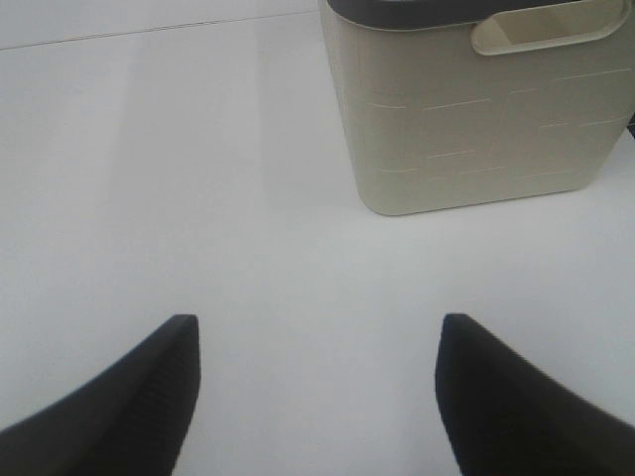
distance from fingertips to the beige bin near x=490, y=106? About 27.1 cm straight-line.
